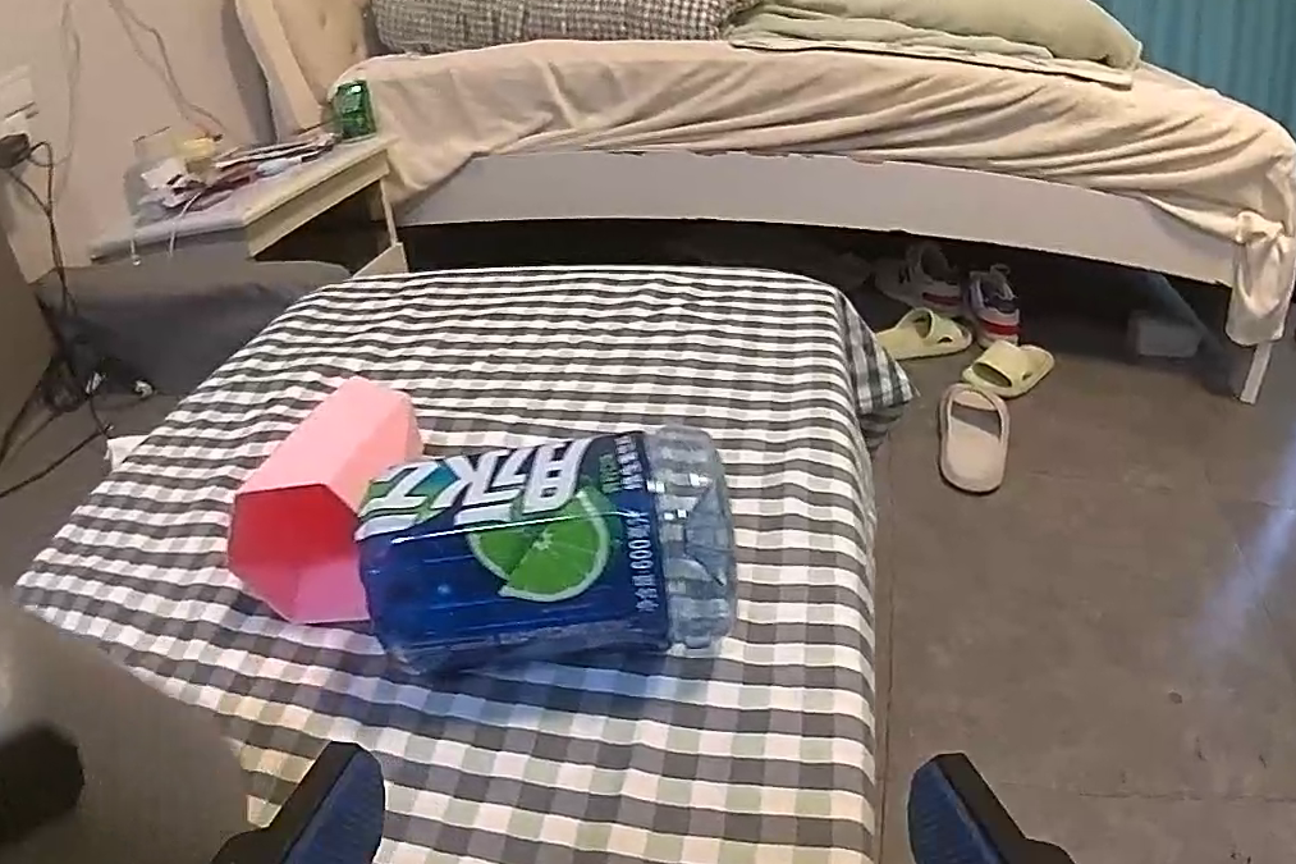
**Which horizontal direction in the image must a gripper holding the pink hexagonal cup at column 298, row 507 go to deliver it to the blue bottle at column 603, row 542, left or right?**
right

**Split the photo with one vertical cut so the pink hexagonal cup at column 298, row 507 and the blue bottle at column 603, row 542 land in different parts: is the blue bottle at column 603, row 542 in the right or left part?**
right

